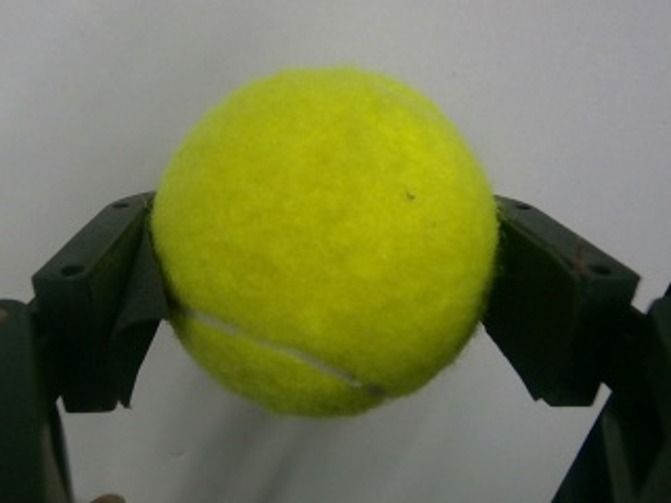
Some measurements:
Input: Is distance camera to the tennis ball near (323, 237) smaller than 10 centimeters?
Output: yes
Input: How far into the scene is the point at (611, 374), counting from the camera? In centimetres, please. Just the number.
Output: 8
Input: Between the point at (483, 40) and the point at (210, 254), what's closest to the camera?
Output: point at (210, 254)
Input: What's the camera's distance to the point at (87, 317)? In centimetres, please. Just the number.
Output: 7
